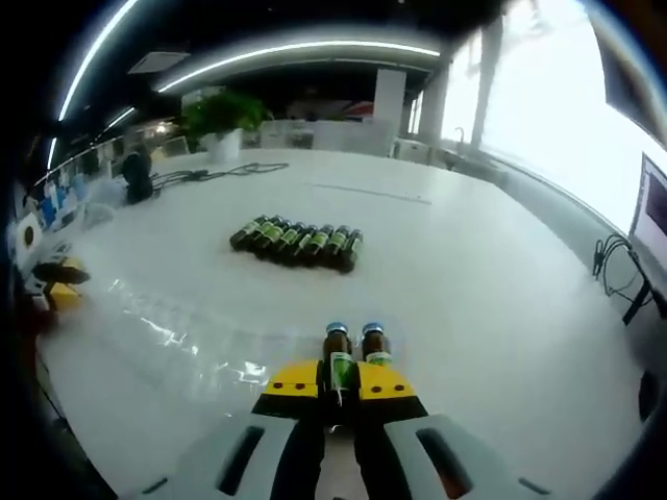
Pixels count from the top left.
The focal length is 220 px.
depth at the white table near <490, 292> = 205 mm.
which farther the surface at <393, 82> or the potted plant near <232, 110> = The surface at <393, 82>.
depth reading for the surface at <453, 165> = 1648 mm.
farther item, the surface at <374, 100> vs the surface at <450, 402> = The surface at <374, 100>.
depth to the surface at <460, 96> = 2260 mm.
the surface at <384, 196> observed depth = 442 mm.
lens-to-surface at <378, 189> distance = 480 mm.
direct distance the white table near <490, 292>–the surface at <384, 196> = 300 mm.
